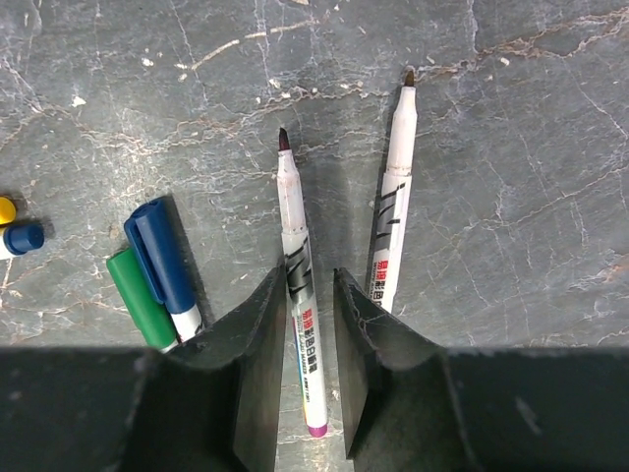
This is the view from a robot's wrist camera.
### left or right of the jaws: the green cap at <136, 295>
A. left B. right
A.

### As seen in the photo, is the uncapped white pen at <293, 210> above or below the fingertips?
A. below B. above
B.

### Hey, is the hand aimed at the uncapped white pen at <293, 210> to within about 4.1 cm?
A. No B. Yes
B.

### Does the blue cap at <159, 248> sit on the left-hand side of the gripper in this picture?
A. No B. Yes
B.

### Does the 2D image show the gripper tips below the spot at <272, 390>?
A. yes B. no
B.

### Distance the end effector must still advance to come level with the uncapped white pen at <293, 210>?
10 mm

